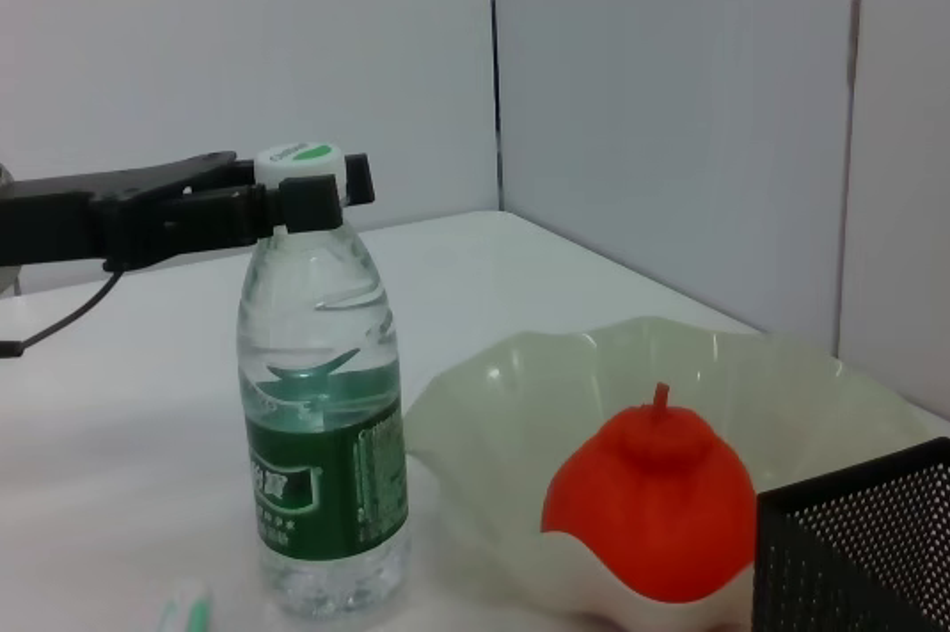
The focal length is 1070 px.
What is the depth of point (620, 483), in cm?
40.7
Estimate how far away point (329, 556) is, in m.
0.408
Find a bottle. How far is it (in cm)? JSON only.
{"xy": [316, 339], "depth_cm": 39.3}
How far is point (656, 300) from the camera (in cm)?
73.4
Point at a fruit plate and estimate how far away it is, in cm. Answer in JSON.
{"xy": [498, 423], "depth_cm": 51.2}
